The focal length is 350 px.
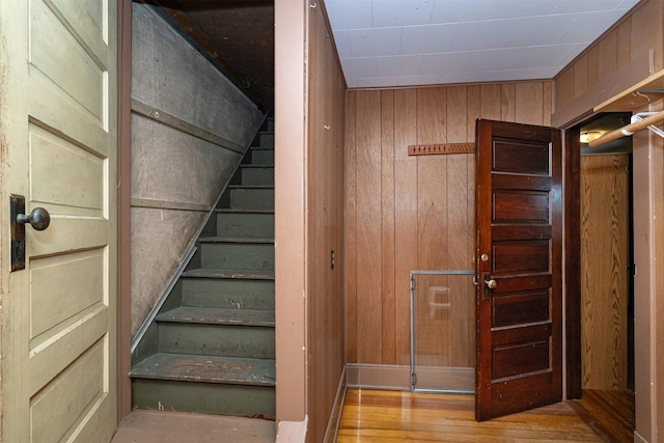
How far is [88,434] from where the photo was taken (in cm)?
125

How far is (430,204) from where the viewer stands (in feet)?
9.18

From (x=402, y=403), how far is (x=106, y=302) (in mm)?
2108

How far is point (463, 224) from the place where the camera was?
9.11 ft

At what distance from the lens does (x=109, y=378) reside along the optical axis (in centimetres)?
142

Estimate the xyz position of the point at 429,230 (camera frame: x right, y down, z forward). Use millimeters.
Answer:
(779, 75, 2799)

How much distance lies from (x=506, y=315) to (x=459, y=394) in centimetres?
77

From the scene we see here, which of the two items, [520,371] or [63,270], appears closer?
[63,270]

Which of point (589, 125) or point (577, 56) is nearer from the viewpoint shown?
point (577, 56)

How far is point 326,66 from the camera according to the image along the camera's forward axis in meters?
1.88

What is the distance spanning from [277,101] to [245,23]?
1257 mm

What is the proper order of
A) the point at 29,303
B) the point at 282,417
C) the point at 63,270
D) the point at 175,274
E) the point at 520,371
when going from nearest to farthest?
the point at 29,303 → the point at 63,270 → the point at 282,417 → the point at 175,274 → the point at 520,371

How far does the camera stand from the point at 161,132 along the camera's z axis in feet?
6.38

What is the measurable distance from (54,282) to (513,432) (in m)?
2.58

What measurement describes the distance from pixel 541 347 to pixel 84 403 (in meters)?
2.75

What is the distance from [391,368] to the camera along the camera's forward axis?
2805mm

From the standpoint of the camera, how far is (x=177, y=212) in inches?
84.1

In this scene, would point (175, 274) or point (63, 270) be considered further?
point (175, 274)

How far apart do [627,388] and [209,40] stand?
4.09 meters

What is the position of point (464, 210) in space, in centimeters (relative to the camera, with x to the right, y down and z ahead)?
(105, -9, 278)

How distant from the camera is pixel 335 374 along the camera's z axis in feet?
7.41

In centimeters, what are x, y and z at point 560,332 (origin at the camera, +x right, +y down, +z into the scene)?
(171, 83, 261)

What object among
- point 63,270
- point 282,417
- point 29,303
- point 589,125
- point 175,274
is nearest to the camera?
point 29,303
